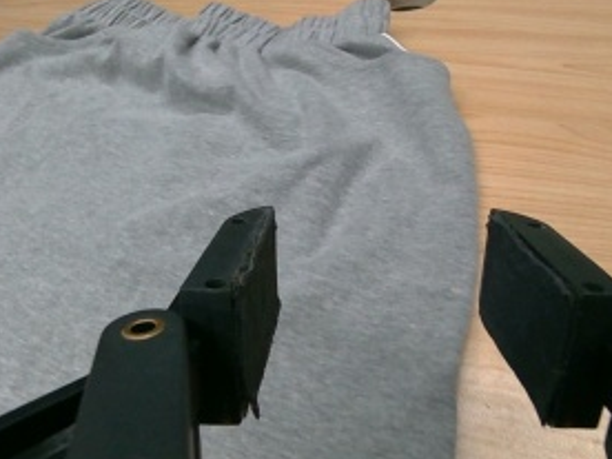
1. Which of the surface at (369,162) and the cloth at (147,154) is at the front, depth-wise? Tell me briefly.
Going with the surface at (369,162).
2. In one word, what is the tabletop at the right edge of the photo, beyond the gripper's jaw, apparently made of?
Wood
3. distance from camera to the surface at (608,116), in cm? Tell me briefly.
Roughly 24 centimeters.
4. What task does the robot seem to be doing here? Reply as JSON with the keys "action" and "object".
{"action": "grasping or handling", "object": "grey garment"}
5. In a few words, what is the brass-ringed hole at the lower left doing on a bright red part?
The part is black, not red.
